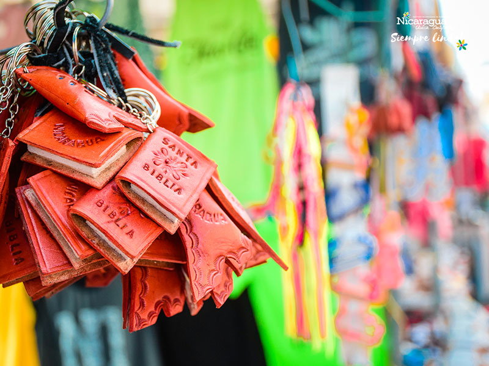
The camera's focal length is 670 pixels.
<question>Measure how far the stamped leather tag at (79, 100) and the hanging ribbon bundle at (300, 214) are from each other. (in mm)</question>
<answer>around 486 mm</answer>
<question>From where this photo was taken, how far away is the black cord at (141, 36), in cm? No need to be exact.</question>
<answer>around 33 cm</answer>
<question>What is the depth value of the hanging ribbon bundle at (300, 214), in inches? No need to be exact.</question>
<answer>around 29 in</answer>
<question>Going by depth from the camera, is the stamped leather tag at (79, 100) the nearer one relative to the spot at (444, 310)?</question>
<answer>yes</answer>
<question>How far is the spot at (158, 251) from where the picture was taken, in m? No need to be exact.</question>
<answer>around 0.29 m</answer>
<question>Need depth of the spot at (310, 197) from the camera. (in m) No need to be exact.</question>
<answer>around 0.74 m</answer>
